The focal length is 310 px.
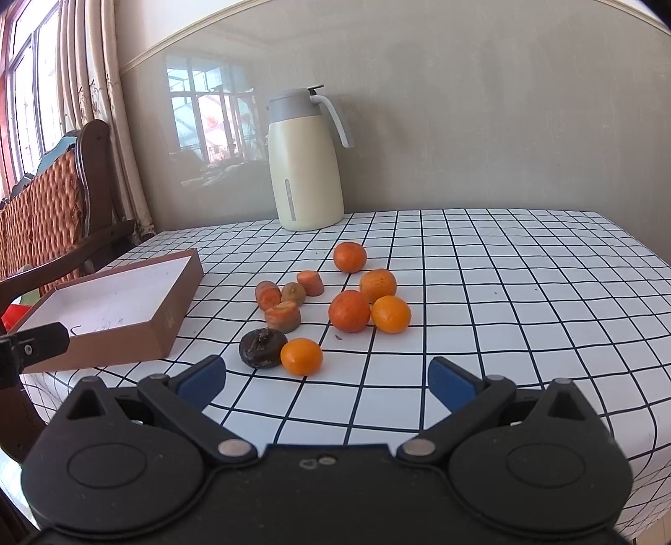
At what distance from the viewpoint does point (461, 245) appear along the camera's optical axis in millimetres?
435

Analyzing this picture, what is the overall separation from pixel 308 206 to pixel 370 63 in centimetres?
33.9

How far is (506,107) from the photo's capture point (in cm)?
48.8

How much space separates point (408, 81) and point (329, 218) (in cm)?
33.3

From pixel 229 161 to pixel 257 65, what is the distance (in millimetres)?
251

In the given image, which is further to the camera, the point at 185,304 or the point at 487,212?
the point at 487,212

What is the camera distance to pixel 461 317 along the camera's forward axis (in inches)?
11.19

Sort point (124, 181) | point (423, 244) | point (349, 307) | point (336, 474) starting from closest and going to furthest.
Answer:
point (336, 474)
point (349, 307)
point (423, 244)
point (124, 181)

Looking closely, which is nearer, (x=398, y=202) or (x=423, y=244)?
(x=423, y=244)

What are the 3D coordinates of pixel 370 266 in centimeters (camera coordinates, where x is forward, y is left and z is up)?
(41.6, -5.5, 2.6)

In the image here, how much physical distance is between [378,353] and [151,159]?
2.821ft

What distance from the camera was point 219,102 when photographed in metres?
0.637

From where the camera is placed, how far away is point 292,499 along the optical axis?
44 mm

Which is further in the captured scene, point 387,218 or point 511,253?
point 387,218

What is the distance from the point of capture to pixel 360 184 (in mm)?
654

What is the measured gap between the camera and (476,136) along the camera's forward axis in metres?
0.538

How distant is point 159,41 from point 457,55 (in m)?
0.772

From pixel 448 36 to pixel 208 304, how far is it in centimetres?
66.6

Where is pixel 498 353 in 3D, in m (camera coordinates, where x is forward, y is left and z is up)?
(0.230, -0.141, -0.057)

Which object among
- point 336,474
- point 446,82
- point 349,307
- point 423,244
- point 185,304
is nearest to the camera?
point 336,474

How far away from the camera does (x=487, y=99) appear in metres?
0.493

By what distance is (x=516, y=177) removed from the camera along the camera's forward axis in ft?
1.801

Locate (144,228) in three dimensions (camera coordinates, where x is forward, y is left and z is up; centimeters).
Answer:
(82.5, 55.9, 17.4)
